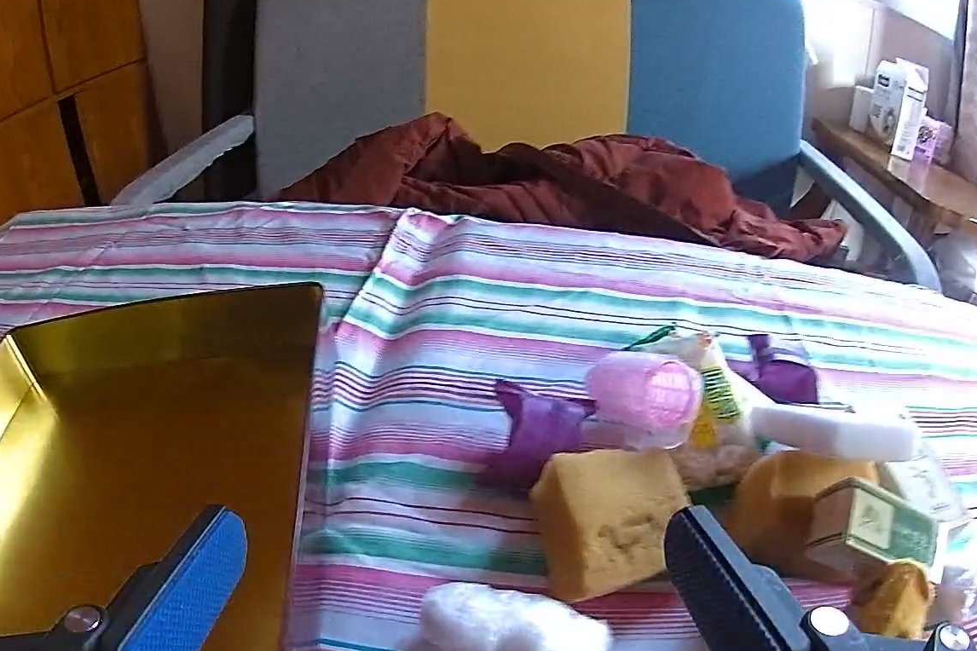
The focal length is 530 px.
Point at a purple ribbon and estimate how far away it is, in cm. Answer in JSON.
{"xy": [534, 429], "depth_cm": 25.2}
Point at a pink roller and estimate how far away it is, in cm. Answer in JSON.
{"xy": [650, 400], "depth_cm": 23.5}
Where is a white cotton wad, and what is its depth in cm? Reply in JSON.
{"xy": [517, 647], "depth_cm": 16.4}
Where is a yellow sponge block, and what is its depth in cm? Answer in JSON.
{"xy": [607, 532], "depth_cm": 20.2}
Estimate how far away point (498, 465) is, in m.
0.25
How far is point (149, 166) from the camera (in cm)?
124.6
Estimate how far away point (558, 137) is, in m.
0.90
